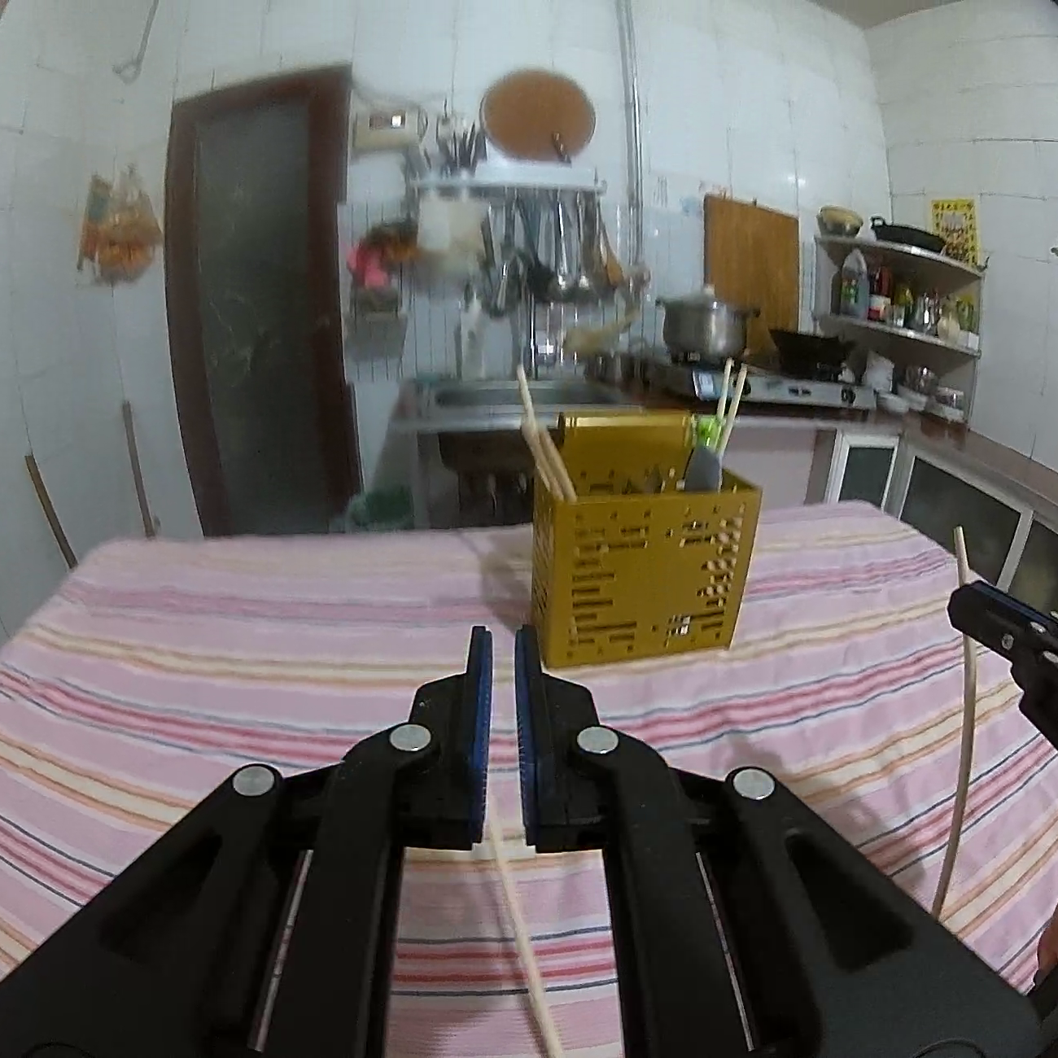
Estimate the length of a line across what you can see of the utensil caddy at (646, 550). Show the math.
Real size ≈ 18.6 cm
Edges: (646, 410), (646, 657)
Size in pixels = 657 - 410 = 247 px
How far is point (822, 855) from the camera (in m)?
0.05
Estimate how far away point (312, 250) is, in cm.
134.0
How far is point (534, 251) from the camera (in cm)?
136.0
